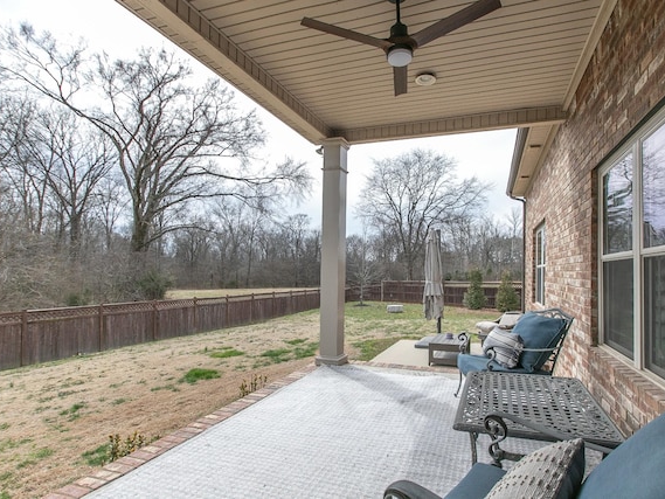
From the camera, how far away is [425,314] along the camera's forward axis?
24.8 ft

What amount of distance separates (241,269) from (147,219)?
21.4 feet

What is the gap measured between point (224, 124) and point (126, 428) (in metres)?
12.9

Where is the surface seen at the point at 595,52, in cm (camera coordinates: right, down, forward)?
(194, -146, 315)

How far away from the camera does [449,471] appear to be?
2637 millimetres

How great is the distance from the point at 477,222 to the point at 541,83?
2073 cm

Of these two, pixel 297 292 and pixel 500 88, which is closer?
pixel 500 88

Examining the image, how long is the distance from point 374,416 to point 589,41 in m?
3.37

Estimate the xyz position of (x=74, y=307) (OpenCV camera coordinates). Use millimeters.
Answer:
(-5654, 1279, 8935)

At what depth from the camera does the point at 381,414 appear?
12.0 ft

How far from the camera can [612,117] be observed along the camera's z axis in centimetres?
281

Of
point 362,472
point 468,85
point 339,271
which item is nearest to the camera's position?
point 362,472

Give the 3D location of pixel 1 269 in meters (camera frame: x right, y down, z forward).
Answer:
(-7.09, 0.43, 8.70)

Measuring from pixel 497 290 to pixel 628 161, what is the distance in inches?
575

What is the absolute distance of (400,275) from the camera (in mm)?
23481

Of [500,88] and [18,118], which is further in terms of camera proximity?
[18,118]

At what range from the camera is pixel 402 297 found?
2106 cm

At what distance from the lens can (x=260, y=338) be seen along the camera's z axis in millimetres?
10732

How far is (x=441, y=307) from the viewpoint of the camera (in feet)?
25.0

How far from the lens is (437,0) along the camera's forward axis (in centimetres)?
266

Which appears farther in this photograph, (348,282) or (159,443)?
(348,282)

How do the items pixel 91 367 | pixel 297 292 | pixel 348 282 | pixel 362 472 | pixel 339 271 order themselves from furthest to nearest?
pixel 348 282, pixel 297 292, pixel 91 367, pixel 339 271, pixel 362 472

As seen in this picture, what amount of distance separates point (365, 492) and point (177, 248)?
1510 cm
